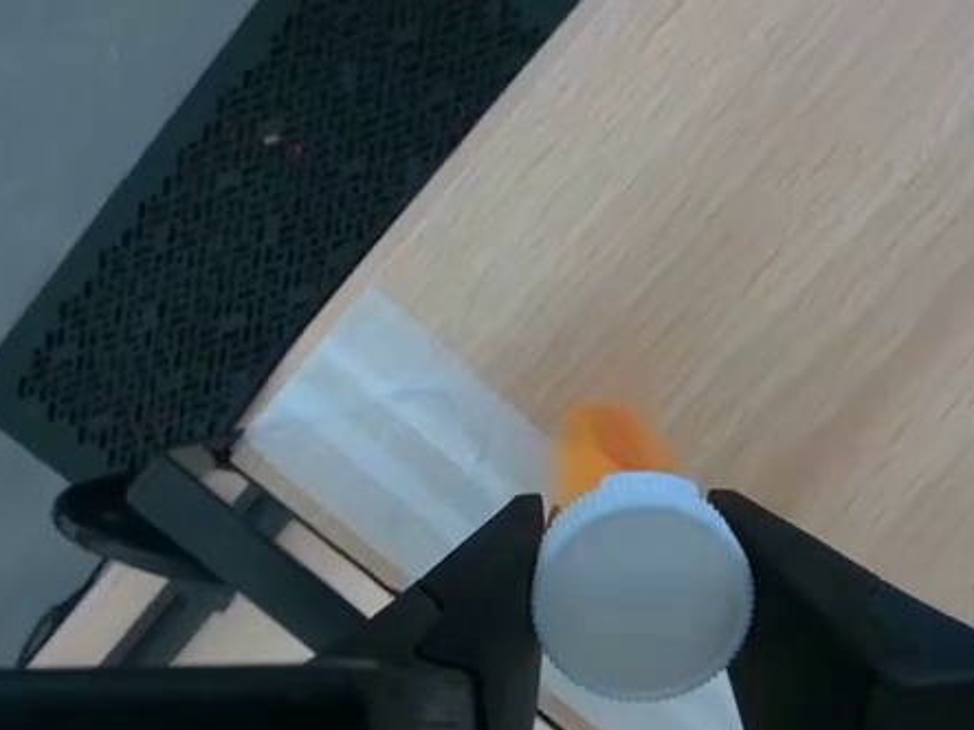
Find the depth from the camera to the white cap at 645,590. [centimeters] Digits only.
8.3
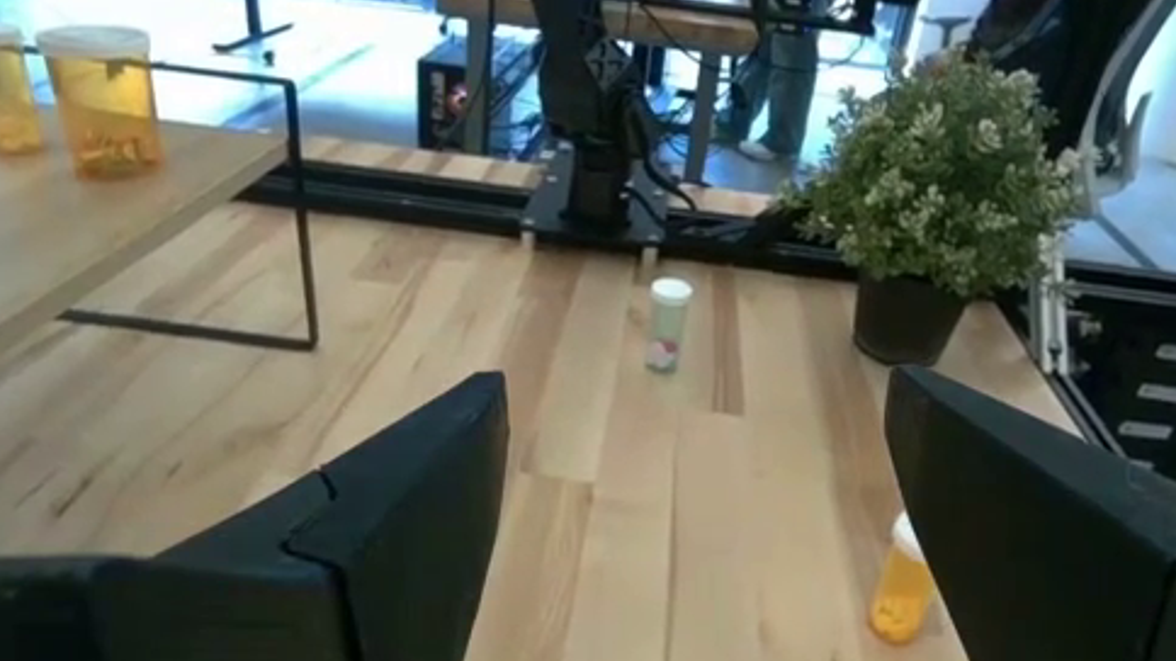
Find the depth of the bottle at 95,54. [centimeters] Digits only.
35.3
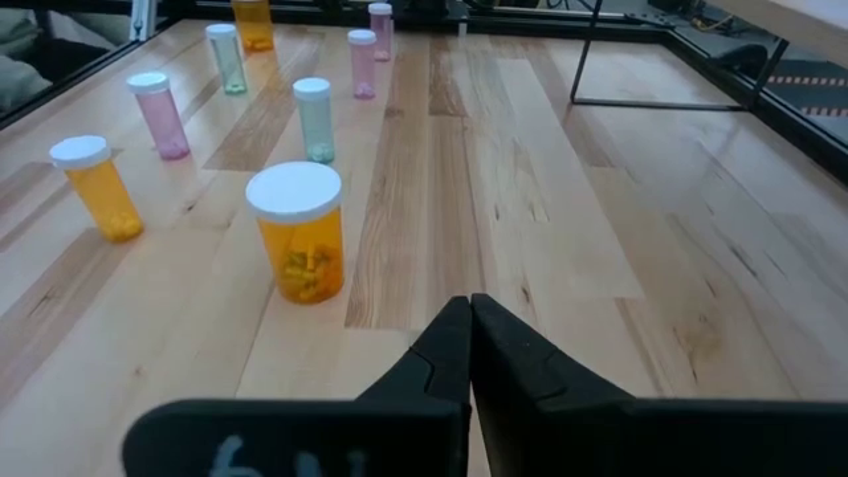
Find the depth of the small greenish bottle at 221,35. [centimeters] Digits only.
40.0
